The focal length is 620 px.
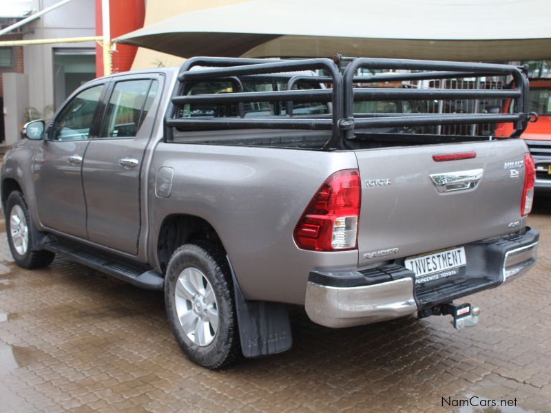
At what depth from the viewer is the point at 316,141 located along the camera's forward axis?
509 cm

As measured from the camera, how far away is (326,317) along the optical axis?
3.15 meters

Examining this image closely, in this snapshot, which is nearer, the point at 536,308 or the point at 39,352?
the point at 39,352

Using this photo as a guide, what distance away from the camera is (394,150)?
11.0ft

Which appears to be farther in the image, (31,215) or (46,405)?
(31,215)

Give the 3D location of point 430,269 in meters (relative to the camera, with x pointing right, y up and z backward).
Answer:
(0.91, -0.37, -3.62)

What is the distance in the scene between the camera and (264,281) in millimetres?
3471

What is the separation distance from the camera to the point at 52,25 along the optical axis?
18953 mm

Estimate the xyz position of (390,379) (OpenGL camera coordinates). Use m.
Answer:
(0.72, -1.09, -3.89)

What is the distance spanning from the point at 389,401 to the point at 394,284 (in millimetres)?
839

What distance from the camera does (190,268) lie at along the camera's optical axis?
3990mm

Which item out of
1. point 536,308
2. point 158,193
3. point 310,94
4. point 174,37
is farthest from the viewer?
point 174,37

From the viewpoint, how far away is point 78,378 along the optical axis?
389cm

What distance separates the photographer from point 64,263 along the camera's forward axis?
6.68m

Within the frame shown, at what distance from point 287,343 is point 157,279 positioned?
3.77 feet

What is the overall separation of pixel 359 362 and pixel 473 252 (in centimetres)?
106

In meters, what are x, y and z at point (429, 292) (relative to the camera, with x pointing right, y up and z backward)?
(0.90, -0.50, -3.59)

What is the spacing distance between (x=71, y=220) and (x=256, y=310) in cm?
239

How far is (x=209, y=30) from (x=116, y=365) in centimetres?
765

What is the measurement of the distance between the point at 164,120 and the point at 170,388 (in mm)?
1801

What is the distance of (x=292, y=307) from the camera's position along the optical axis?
5270mm

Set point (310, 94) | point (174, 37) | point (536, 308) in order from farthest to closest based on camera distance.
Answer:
point (174, 37) > point (536, 308) > point (310, 94)

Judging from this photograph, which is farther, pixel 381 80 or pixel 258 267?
pixel 381 80
